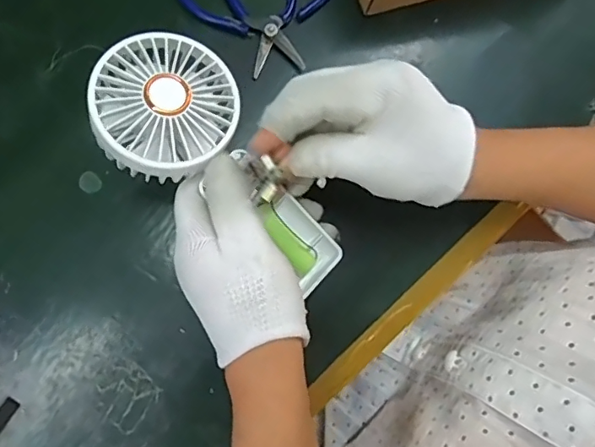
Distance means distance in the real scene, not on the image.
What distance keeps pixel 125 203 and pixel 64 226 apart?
1.84 inches

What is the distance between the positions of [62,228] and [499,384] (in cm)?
28.9

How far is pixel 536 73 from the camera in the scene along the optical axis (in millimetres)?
423

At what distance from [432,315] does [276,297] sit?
0.173 meters

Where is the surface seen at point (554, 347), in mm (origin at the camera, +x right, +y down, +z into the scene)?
(116, 56, 261)

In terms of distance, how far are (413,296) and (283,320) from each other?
14.2cm

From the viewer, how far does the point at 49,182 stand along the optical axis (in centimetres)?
35.7

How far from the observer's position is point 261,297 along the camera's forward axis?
274 millimetres

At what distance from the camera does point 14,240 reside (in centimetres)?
35.0

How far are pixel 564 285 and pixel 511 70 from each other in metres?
0.207

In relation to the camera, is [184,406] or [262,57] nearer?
[184,406]

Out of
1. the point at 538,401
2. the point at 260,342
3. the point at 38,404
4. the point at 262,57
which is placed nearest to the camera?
the point at 538,401

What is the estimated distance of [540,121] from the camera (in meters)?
0.430

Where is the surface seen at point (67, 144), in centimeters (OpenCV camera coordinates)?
(-17.1, -5.8, 36.1)

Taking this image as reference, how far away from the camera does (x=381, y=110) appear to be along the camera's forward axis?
11.09 inches

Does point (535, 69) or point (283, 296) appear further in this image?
point (535, 69)

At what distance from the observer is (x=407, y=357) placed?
1.331 ft

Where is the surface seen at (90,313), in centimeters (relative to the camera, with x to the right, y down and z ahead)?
(-14.8, 6.4, 35.4)

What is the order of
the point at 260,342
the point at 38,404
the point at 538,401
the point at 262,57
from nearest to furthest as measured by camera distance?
the point at 538,401 → the point at 260,342 → the point at 38,404 → the point at 262,57

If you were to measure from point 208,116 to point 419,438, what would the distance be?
205 mm

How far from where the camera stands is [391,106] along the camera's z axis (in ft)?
0.928

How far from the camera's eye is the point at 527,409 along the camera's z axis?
246mm
